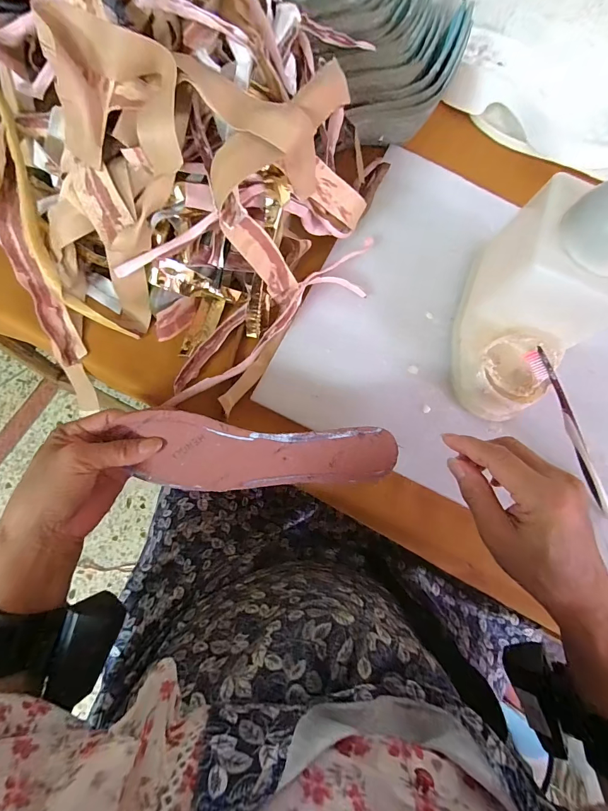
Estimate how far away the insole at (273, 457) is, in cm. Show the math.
Opposite edges: (114, 432), (398, 455)
Real span: about 23.1 cm
Span in pixels = sqrt((398 - 114)^2 + (455 - 432)^2) = 285 px
Focal length: about 360 px
Distance = focal length * real span / span in pixels = 360 * 23.1 / 285 = 29.2 cm
